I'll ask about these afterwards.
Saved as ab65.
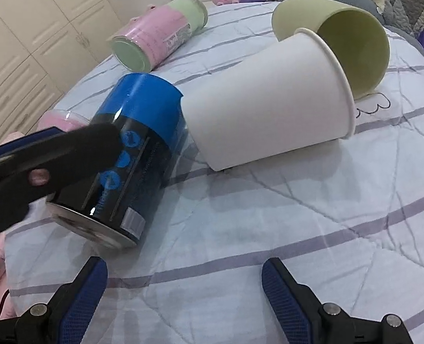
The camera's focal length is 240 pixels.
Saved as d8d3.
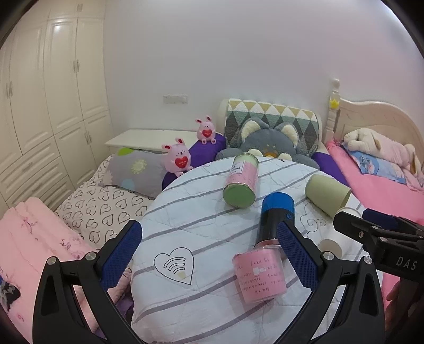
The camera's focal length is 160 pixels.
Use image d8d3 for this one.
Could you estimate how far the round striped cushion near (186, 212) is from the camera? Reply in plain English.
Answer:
Depth: 32.1 centimetres.
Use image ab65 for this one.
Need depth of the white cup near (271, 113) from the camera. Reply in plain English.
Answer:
The white cup near (271, 113) sits about 11.3 centimetres away.
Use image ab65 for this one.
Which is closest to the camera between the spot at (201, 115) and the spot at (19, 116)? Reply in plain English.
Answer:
The spot at (201, 115) is closer to the camera.
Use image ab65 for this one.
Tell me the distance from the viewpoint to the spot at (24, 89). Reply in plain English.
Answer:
The camera is 132.0 centimetres from the spot at (24, 89).
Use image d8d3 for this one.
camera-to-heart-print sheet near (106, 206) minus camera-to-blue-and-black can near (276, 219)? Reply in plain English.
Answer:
My estimate is 67.7 centimetres.
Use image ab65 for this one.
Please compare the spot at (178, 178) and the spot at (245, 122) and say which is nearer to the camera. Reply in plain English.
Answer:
The spot at (245, 122) is in front.
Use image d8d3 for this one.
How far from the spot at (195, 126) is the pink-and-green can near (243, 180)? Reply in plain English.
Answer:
Close to 122.0 centimetres.
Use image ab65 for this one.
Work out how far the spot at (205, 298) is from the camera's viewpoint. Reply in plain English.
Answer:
The depth is 11.6 centimetres.
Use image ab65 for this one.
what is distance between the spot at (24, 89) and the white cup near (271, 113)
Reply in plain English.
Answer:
Best guess: 193.6 centimetres.
